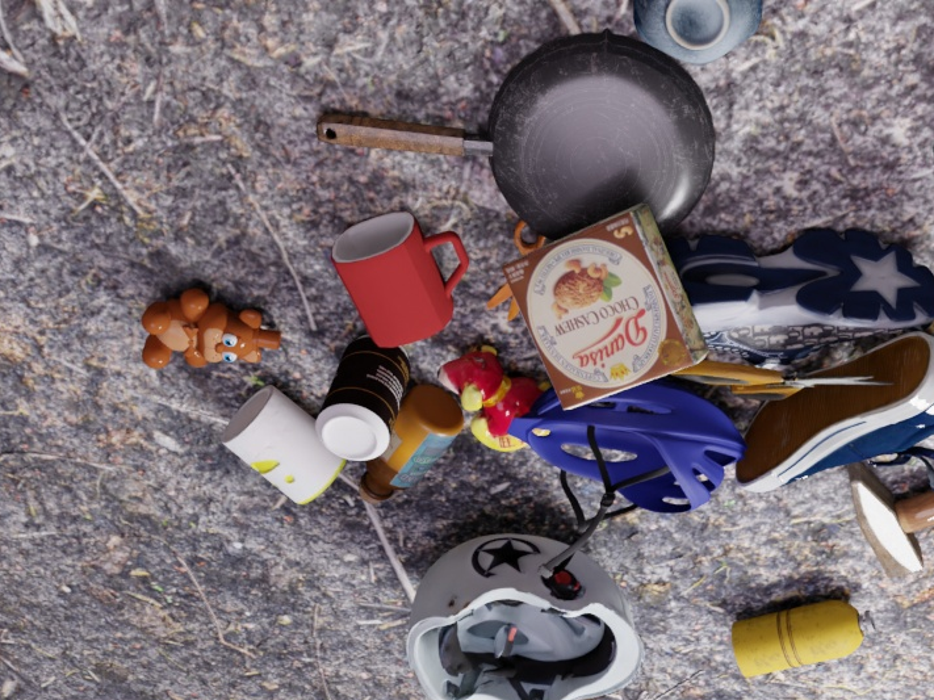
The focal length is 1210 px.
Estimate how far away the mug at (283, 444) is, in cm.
128.2
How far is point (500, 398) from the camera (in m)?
1.204
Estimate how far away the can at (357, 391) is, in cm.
119.8
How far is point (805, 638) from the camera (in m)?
1.409
